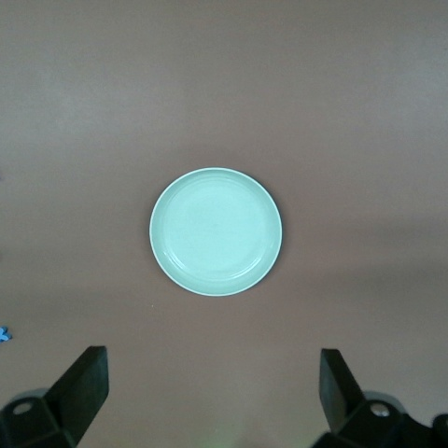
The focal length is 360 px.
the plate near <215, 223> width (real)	19.9 centimetres.
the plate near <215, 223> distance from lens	56.1 centimetres.
